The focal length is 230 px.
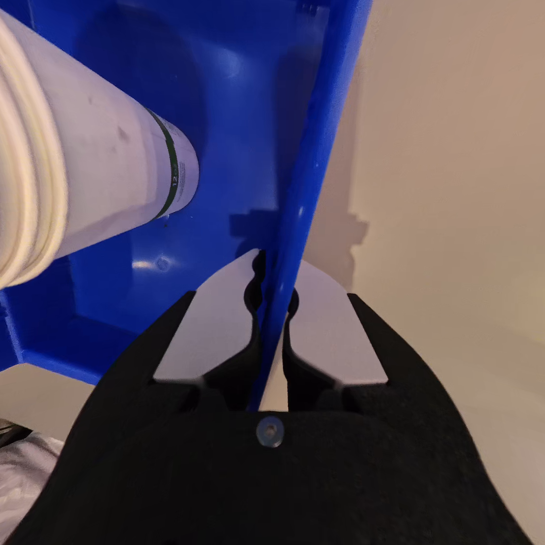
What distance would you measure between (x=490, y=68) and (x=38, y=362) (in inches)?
14.34

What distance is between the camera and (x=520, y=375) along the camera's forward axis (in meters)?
0.18

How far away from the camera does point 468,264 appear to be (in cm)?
15.7

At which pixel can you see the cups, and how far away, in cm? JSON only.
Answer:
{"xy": [97, 165], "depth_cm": 7.8}

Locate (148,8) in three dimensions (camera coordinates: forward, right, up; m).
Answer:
(0.131, -0.071, 0.151)

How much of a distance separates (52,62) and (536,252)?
0.824 ft

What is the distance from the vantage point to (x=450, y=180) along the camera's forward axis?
14.1 centimetres

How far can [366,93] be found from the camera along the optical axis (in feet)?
0.43

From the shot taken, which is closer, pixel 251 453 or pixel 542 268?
pixel 251 453

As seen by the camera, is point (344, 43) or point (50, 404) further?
point (50, 404)

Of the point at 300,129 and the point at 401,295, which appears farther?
the point at 401,295

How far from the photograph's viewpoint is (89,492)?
4.0 centimetres

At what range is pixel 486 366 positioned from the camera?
182mm

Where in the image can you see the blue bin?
[309, 147]

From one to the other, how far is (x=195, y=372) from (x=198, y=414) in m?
0.01

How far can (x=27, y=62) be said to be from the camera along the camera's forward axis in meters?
0.06

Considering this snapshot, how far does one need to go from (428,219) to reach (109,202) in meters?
0.18

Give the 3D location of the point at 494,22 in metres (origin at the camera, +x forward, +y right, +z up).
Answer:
(0.114, 0.110, 0.124)

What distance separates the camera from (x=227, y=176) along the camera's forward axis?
15.9 cm
